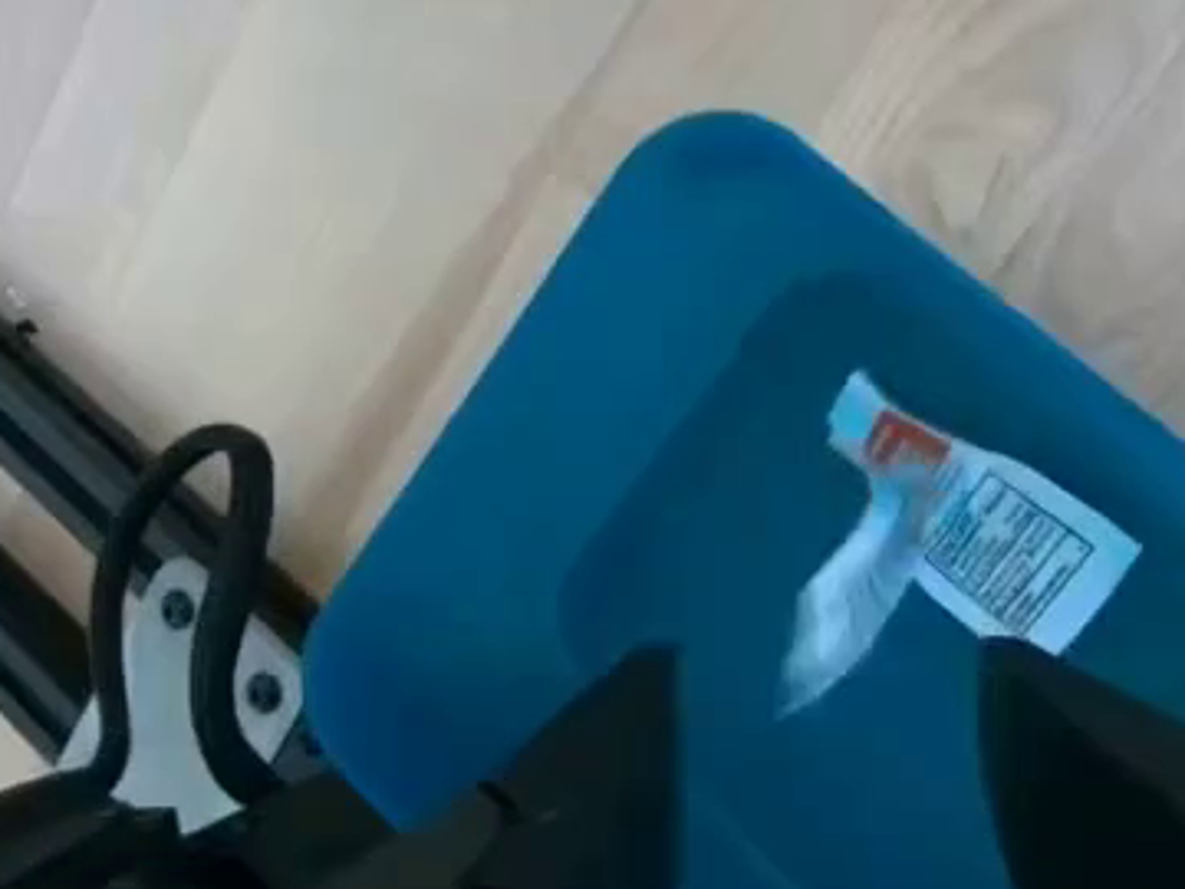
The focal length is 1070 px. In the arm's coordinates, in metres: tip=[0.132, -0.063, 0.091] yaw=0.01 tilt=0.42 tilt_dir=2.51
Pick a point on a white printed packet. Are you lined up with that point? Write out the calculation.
White printed packet: at (972, 531)
Where the gripper would land: (957, 534)
Offset right in the image ~ 0.003 m
Offset up in the image ~ 0.001 m
Image right, in the arm's axes = (cos(yaw), sin(yaw)) = (cos(0.01), sin(0.01)) = (1.000, 0.010)
Image up, in the arm's axes = (-sin(yaw), cos(yaw)) = (-0.010, 1.000)
Move = offset right * image right + offset up * image up = 0.003 * (1.000, 0.010) + 0.001 * (-0.010, 1.000) = (0.003, 0.001) m
Target = tip + move = (0.132, -0.063) + (0.003, 0.001) = (0.135, -0.062) m
Distance to move = sqrt(0.003**2 + 0.001**2) = 0.003 m
Lined up (within 0.02 m)? 0.003 < 0.02, so yes
